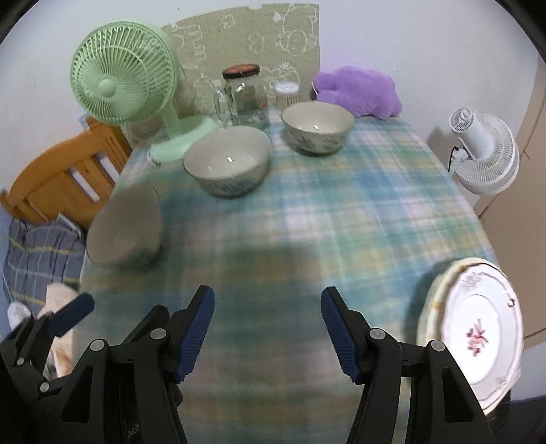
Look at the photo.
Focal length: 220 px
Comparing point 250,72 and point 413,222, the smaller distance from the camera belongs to point 413,222.
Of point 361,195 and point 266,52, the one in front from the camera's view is point 361,195.
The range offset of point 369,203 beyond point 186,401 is 0.136 m.
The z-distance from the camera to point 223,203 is 0.319 m.
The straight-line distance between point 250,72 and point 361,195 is 0.285 m.
